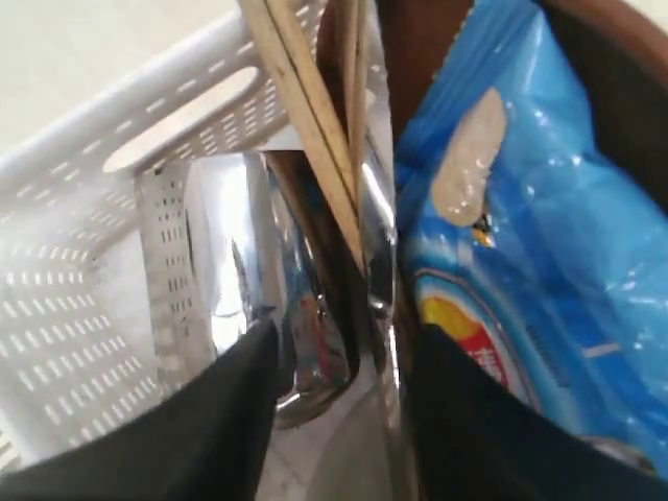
Quick one: how much further out is point (552, 386) than point (191, 436)?
(1) 5cm (2) 1cm (3) 9cm (4) 2cm
(1) 5cm
What distance separates the blue chip bag at (522, 240) from the camera?
(1) 19cm (2) 54cm (3) 32cm (4) 11cm
(4) 11cm
Is point (576, 100) less than 5cm away from where the picture was taken?
(1) No (2) Yes
(1) No
